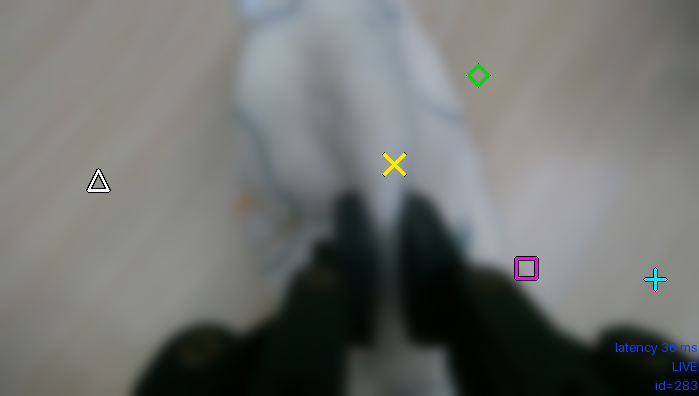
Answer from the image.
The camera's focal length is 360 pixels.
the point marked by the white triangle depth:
7 in
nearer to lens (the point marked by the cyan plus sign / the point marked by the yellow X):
the point marked by the yellow X
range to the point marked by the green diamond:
8 in
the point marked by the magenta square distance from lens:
7 in
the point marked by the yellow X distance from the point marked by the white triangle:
7 in
